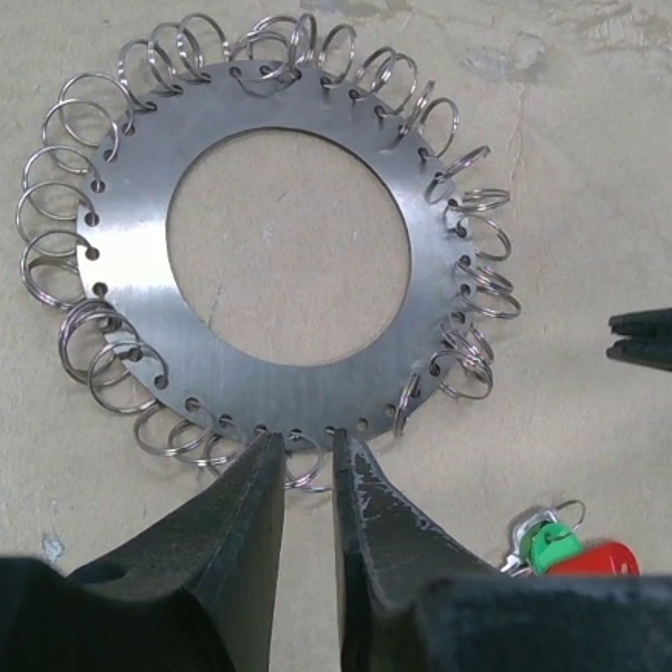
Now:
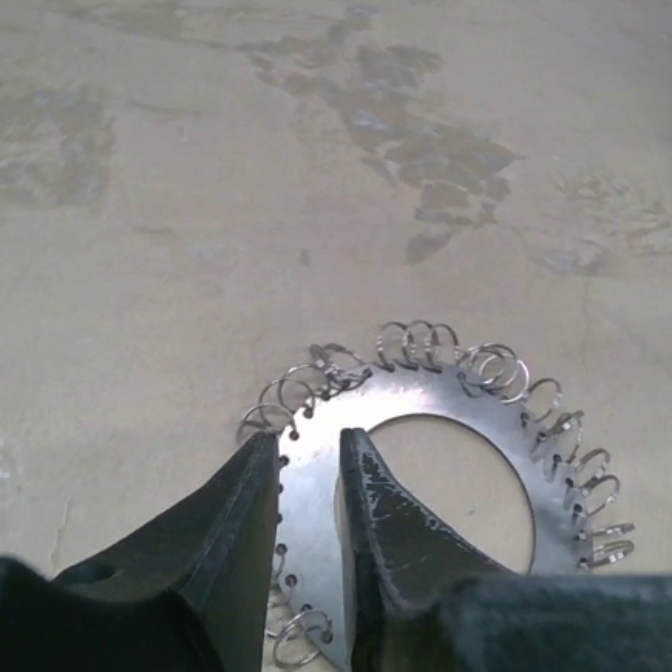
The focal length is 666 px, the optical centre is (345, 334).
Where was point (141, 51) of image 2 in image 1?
out of view
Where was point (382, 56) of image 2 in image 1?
out of view
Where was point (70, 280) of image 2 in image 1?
out of view
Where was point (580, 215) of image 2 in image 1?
out of view
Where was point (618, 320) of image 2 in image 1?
[559, 142]
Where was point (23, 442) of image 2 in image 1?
out of view
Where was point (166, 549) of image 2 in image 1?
on the gripper
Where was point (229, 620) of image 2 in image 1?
on the gripper
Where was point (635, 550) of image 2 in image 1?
[561, 427]
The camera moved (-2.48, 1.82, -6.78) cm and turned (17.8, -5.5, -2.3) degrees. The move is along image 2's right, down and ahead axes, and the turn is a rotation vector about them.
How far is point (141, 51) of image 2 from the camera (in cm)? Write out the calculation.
Match in image 1: out of view, so can't triangulate
Estimated depth ~ 35.8 cm
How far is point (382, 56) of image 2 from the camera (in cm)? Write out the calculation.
Match in image 1: out of view, so can't triangulate
Estimated depth ~ 41.0 cm
